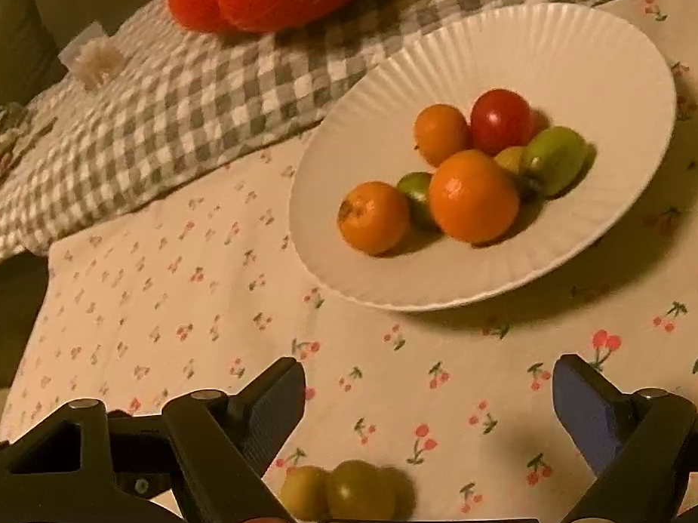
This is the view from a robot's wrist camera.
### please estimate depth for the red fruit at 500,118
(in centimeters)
28.5 cm

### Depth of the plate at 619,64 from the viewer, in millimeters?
272 mm

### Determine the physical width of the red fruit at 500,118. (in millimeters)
34 mm

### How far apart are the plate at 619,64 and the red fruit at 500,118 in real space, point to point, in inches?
2.7 in

